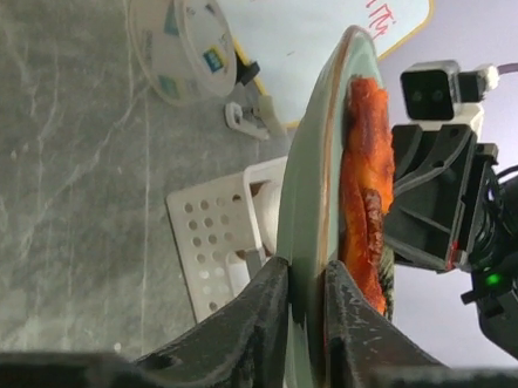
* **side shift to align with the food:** right by 2.1 cm
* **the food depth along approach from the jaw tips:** 6.6 cm
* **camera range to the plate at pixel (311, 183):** 14.6 cm
